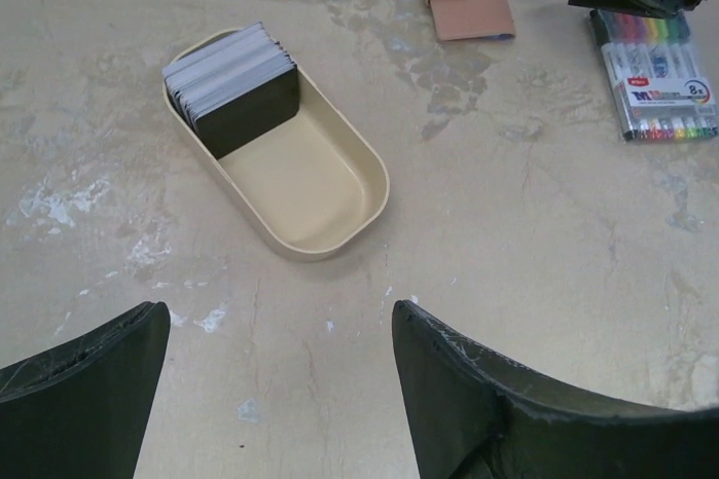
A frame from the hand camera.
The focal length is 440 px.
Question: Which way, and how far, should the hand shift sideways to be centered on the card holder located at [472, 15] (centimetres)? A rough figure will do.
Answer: Approximately 17 cm right.

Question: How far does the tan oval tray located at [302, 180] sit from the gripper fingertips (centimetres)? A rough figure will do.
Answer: Estimated at 22 cm.

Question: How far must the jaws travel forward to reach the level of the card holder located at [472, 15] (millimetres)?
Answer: 347 mm forward.

